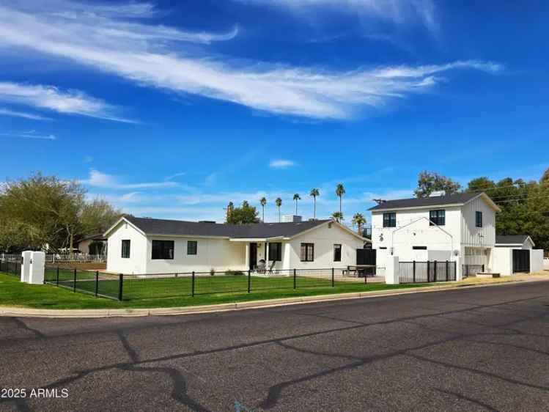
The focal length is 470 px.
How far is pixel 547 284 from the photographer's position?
28095mm

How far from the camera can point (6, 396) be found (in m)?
5.67

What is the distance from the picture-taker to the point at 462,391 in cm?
609

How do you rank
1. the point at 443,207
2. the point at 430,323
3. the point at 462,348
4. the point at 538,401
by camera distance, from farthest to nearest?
the point at 443,207
the point at 430,323
the point at 462,348
the point at 538,401

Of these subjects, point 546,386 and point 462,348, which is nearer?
point 546,386

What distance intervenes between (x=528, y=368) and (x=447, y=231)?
103 ft

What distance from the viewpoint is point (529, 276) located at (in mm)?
36608

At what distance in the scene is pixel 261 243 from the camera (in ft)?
114

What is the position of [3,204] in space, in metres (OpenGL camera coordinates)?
(-27.55, 0.18, -47.30)

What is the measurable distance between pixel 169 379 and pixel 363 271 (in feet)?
92.3

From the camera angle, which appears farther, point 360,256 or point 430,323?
point 360,256

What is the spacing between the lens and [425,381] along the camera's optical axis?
6506 millimetres

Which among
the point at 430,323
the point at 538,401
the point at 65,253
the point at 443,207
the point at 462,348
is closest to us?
the point at 538,401

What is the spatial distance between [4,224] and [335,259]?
1218 inches

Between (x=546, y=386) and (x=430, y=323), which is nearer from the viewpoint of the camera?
(x=546, y=386)

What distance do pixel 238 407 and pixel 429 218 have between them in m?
36.3

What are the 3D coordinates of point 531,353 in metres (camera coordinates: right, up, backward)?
(4.63, -2.66, -8.39)

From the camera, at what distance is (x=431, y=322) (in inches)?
466

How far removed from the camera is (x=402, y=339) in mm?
9505

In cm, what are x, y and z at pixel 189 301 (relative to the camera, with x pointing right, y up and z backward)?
(-279, -314, -1525)

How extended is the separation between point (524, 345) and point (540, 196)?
64537 millimetres

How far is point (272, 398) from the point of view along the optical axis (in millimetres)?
5691

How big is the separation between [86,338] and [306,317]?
569cm
